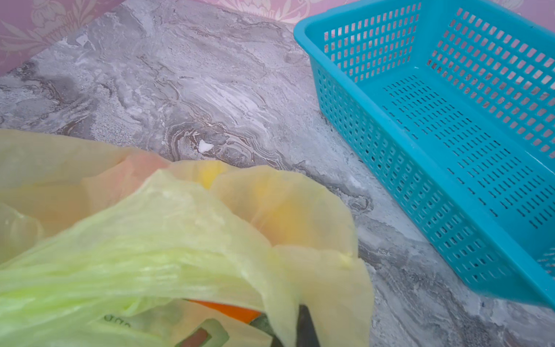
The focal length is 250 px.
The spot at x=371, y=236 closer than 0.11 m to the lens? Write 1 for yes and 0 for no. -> 0
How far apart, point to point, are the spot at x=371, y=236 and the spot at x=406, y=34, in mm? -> approx 292 mm
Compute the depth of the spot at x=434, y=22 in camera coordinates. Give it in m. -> Looks like 0.354 m.
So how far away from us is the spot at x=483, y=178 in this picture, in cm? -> The spot at x=483, y=178 sits about 28.4 cm away.
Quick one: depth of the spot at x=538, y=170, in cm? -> Looks like 28.4 cm.
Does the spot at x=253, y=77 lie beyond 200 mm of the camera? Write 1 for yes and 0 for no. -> 1
